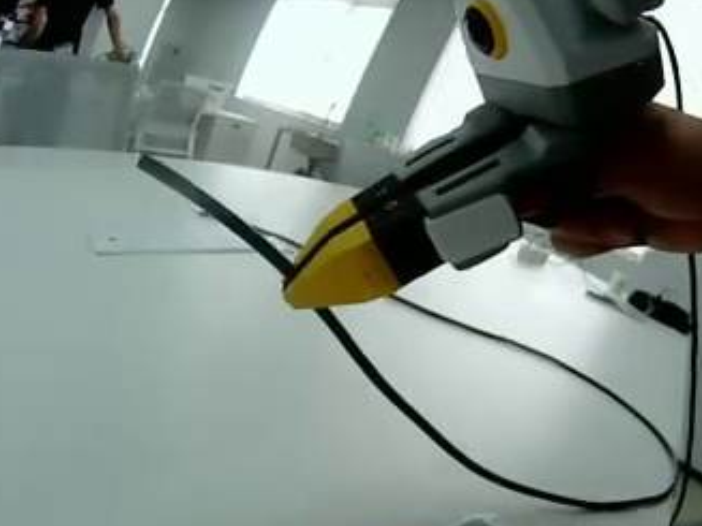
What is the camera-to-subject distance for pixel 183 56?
5.71 m

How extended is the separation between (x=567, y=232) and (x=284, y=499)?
0.672 ft

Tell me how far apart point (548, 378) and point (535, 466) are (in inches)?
8.53

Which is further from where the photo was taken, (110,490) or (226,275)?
(226,275)

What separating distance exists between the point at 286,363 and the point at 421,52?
10.813ft

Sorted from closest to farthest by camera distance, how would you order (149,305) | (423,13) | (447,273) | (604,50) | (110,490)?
(604,50) → (110,490) → (149,305) → (447,273) → (423,13)

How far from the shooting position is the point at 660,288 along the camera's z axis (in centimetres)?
196.5

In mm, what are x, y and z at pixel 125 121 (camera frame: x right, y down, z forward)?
(-586, -369, 1014)

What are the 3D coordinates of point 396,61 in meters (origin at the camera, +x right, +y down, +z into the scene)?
(0.263, -1.586, 3.319)

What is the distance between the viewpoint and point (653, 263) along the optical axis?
1997 millimetres

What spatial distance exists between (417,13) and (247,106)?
2.06 metres

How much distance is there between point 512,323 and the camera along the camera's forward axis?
0.69 m

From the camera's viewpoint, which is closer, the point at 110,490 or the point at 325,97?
the point at 110,490

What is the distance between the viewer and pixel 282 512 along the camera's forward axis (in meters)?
0.22

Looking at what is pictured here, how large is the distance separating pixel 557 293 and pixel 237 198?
2.668ft

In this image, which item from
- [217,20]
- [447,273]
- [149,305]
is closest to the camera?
[149,305]

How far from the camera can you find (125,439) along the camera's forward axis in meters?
0.23

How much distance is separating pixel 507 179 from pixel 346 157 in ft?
5.63

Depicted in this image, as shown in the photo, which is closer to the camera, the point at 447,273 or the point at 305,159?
the point at 447,273

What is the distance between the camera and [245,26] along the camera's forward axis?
15.717ft

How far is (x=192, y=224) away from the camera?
644 millimetres

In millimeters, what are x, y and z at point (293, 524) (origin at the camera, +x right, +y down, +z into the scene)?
(-38, 135, 213)

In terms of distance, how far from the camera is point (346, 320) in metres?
0.50
